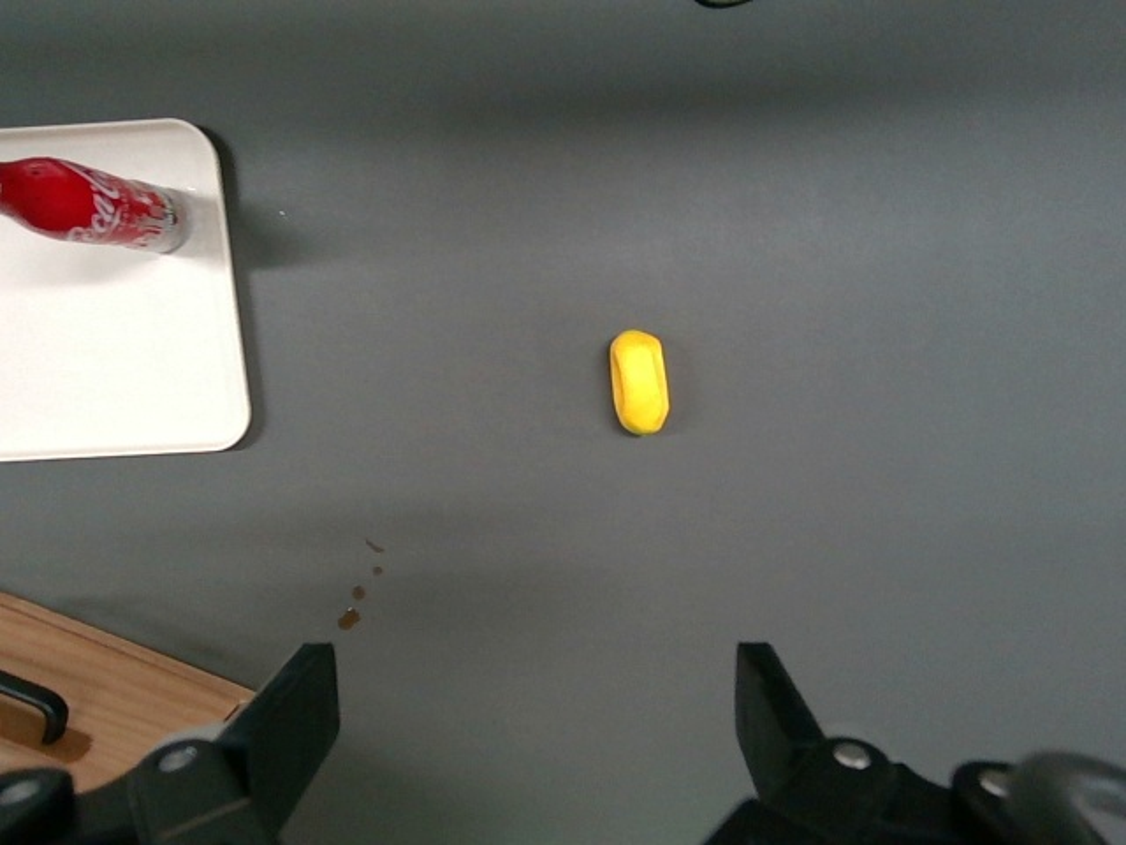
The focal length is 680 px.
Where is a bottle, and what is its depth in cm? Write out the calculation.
Pixel: (64, 201)
Opposite edges: (88, 241), (97, 171)
Apparent size = √((97 − 88)² + (241 − 171)²) = 71 px
Real size ≈ 4.7 cm
Depth = focal length × real size / apparent size = 680 × 4.7 / 71 = 45.0 cm
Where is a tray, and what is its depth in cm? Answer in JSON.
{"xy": [118, 338], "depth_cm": 56.4}
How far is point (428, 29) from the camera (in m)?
0.52
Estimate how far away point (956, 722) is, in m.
0.60
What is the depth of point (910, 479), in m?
0.57
